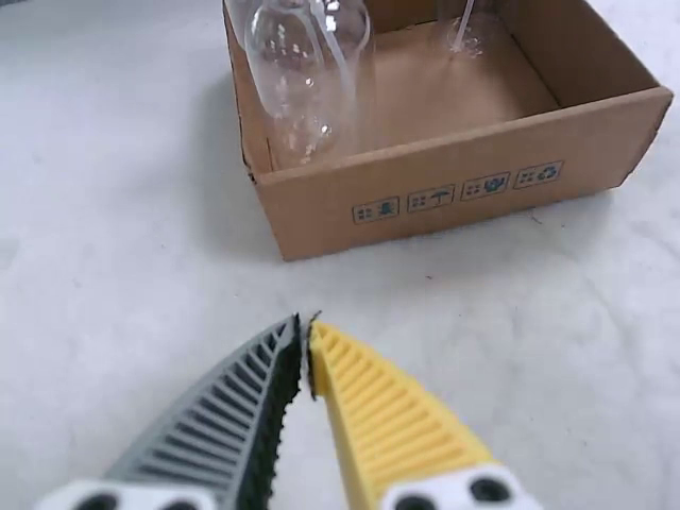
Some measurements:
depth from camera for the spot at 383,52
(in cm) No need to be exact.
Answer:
29 cm
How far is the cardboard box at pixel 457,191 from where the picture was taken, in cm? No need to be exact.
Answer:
20 cm
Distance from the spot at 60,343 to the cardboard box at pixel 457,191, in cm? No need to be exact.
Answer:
18 cm
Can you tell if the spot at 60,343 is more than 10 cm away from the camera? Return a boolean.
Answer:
true
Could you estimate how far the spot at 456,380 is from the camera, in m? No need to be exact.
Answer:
0.17 m
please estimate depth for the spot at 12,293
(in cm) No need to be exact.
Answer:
23 cm
